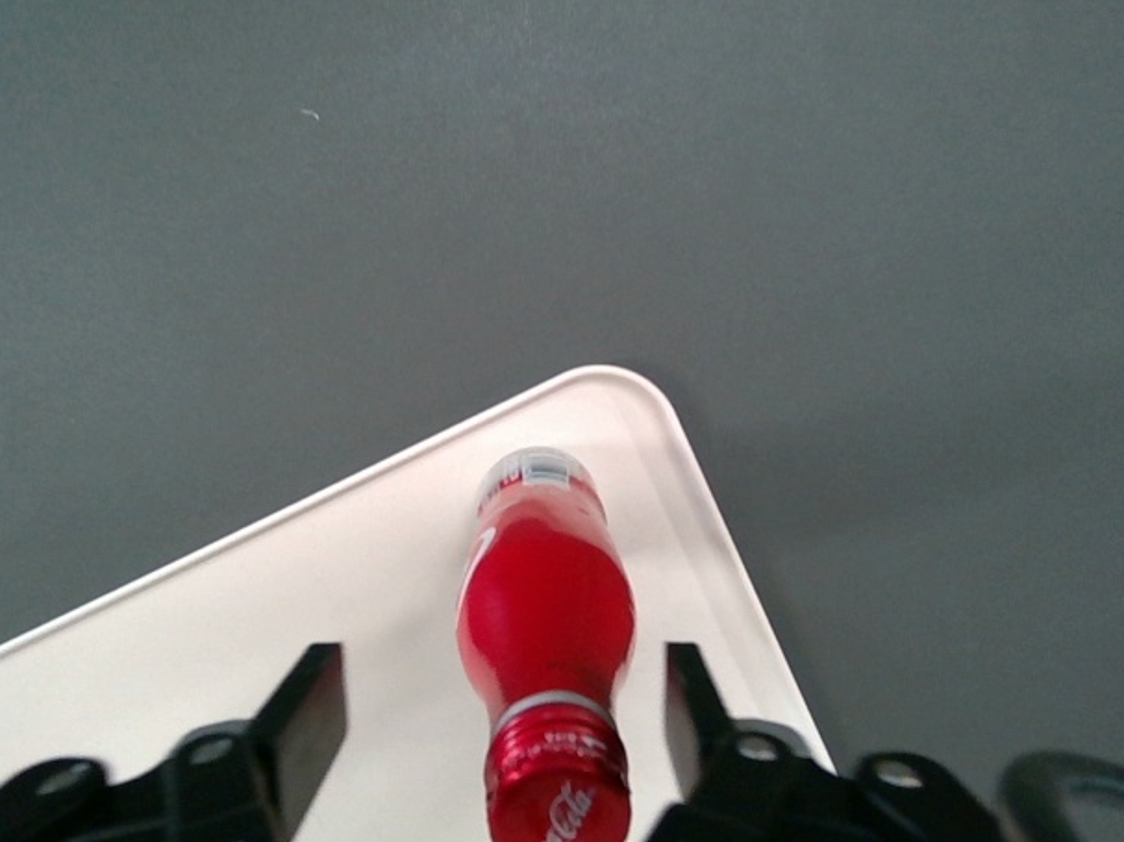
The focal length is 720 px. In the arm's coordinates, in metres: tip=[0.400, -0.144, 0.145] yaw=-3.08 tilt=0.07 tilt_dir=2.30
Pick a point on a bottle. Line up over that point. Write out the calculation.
Bottle: at (545, 609)
Where the gripper would land: (495, 669)
Gap right in the picture ≈ 0.011 m
Gap up in the picture ≈ 0.007 m
Picture right, in the arm's axes = (cos(yaw), sin(yaw)) = (cos(-3.08), sin(-3.08)) = (-0.998, -0.062)
Picture up, in the arm's axes = (-sin(yaw), cos(yaw)) = (0.062, -0.998)
Move = gap right * picture right + gap up * picture up = 0.011 * (-0.998, -0.062) + 0.007 * (0.062, -0.998) = (-0.011, -0.008) m
Goal = tip + move = (0.400, -0.144) + (-0.011, -0.008) = (0.389, -0.152) m
Length of the move = sqrt((-0.011)^2 + (-0.008)^2) = 0.014 m
Lined up already (within 0.02 m)? 0.014 < 0.02, so yes
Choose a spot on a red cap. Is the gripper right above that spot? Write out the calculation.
Red cap: at (558, 794)
Where the gripper would land: (495, 669)
Gap right in the picture ≈ 0.012 m
Gap up in the picture ≈ -0.007 m
Picture right, in the arm's axes = (cos(yaw), sin(yaw)) = (cos(-3.08), sin(-3.08)) = (-0.998, -0.062)
Picture up, in the arm's axes = (-sin(yaw), cos(yaw)) = (0.062, -0.998)
Move = gap right * picture right + gap up * picture up = 0.012 * (-0.998, -0.062) + (-0.007) * (0.062, -0.998) = (-0.012, 0.006) m
Goal = tip + move = (0.400, -0.144) + (-0.012, 0.006) = (0.388, -0.138) m
Length of the move = sqrt((-0.012)^2 + 0.006^2) = 0.013 m
Lined up (within 0.02 m)? 0.013 < 0.02, so yes
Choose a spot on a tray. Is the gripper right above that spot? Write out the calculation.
Tray: at (184, 650)
Where the gripper would land: (495, 669)
Gap right in the picture ≈ -0.145 m
Gap up in the picture ≈ -0.071 m (measured parallel to the ground, though from here the point appears above the landing spot)
Picture right, in the arm's axes = (cos(yaw), sin(yaw)) = (cos(-3.08), sin(-3.08)) = (-0.998, -0.062)
Picture up, in the arm's axes = (-sin(yaw), cos(yaw)) = (0.062, -0.998)
Move = gap right * picture right + gap up * picture up = -0.145 * (-0.998, -0.062) + (-0.071) * (0.062, -0.998) = (0.140, 0.080) m
Goal = tip + move = (0.400, -0.144) + (0.140, 0.080) = (0.540, -0.064) m
Length of the move = sqrt(0.140^2 + 0.080^2) = 0.161 m
Lined up (within 0.02 m)? 0.161 >= 0.02, so no
